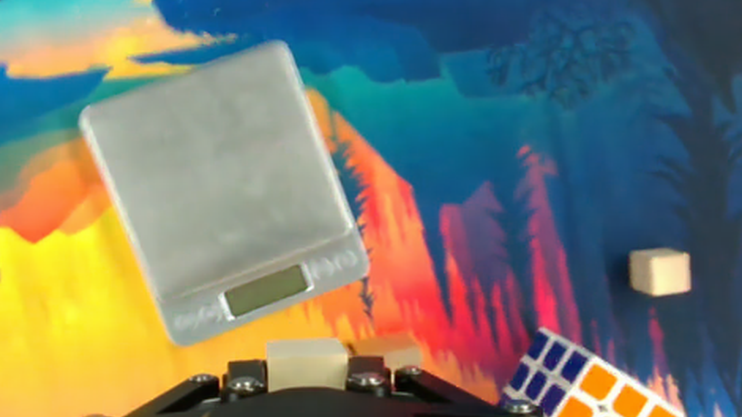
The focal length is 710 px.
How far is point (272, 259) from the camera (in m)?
0.356
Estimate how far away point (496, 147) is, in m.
0.374
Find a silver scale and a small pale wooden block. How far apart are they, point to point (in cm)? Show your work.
Silver scale: at (207, 144), depth ≈ 34.8 cm
Small pale wooden block: at (660, 266), depth ≈ 36.5 cm
Gap in the image plane ≈ 23.7 cm
Depth gap = 36.5 - 34.8 = 1.7 cm
Distance = √(gap in the image plane² + depth gap²) = √(23.7² + 1.7²) = 23.8 cm
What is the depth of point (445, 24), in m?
0.367
